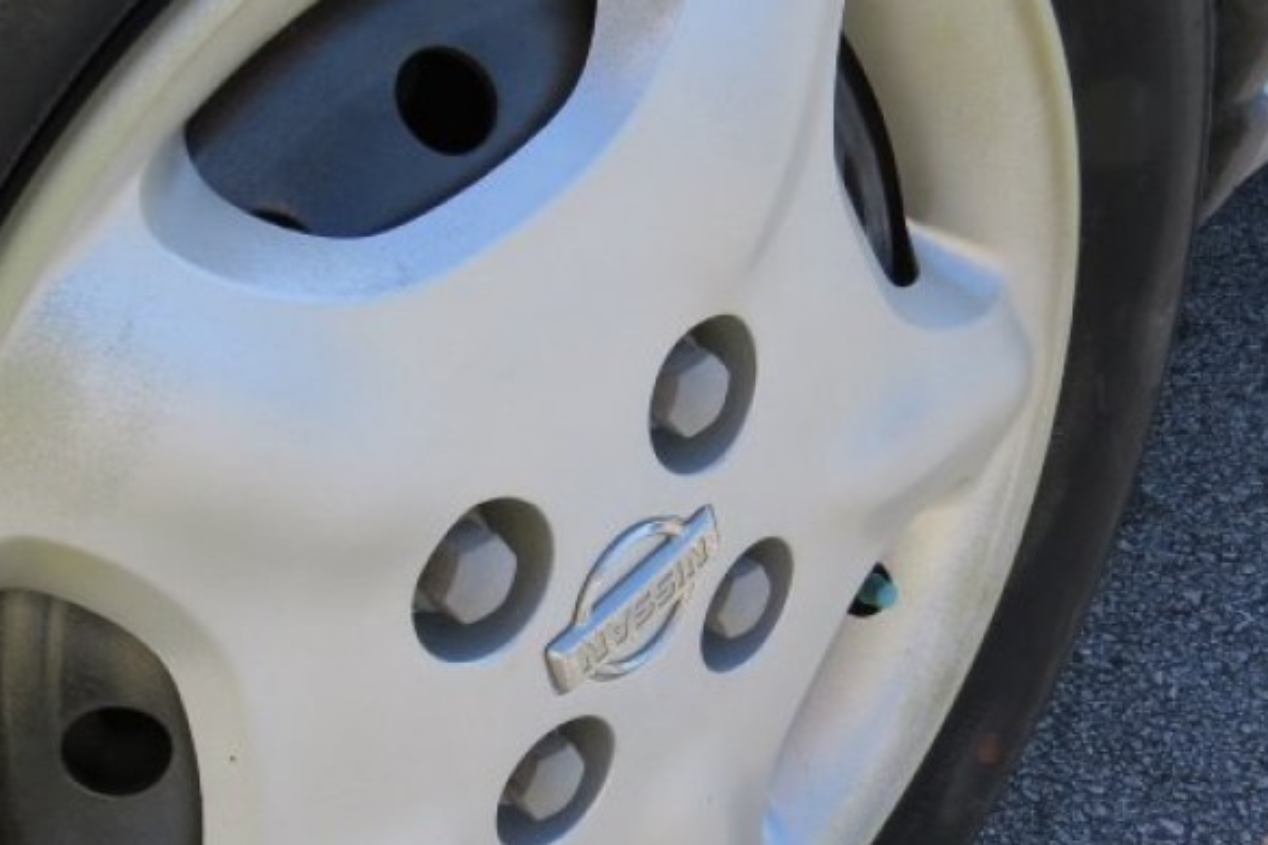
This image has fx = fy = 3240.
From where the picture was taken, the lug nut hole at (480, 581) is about 721 mm away.
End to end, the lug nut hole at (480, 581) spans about 39 mm.
